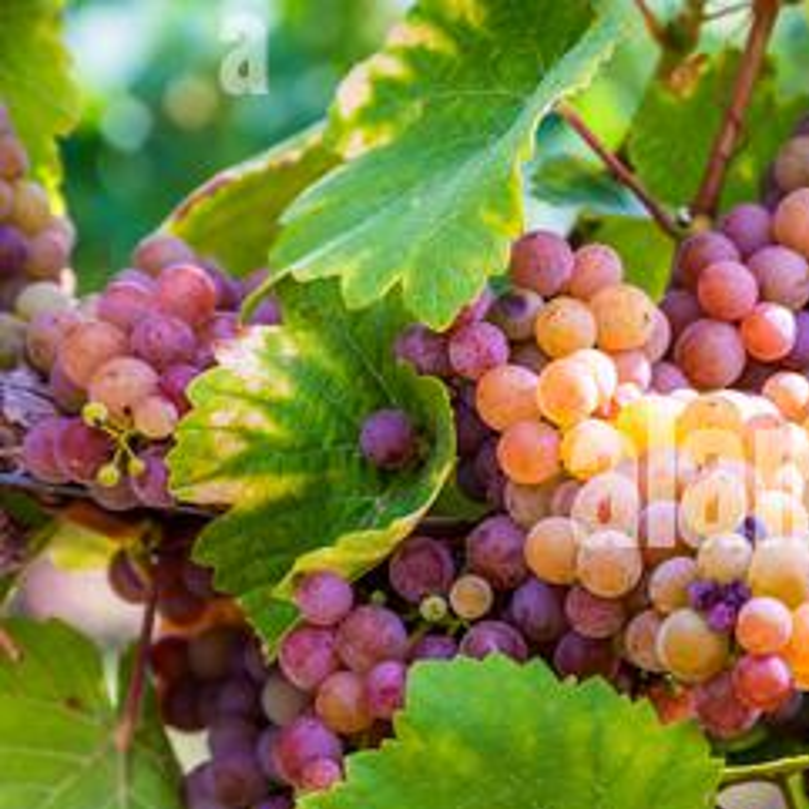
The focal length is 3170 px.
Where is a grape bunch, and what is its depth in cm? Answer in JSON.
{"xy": [125, 370], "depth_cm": 81.2}
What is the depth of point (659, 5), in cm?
93.8
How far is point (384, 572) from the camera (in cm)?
81.6
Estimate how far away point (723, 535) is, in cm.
76.2
